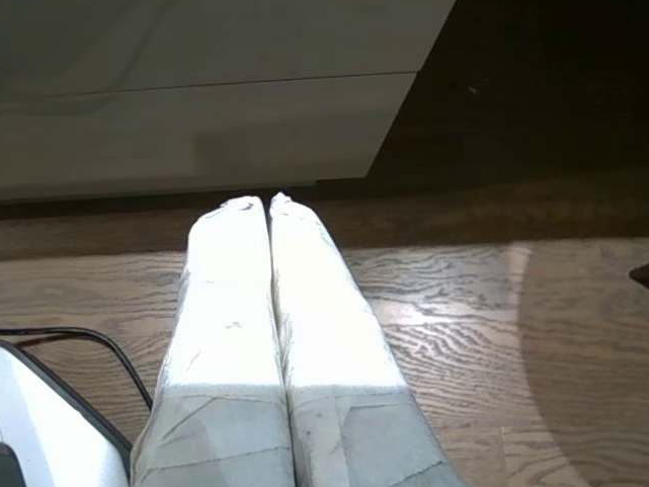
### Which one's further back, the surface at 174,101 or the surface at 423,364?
the surface at 423,364

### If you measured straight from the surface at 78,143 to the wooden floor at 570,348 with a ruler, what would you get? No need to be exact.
63 centimeters

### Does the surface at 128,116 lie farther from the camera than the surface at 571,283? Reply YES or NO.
NO

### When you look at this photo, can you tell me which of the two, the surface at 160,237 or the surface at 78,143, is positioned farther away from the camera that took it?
the surface at 160,237

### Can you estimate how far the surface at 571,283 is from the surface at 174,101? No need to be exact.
55 centimeters

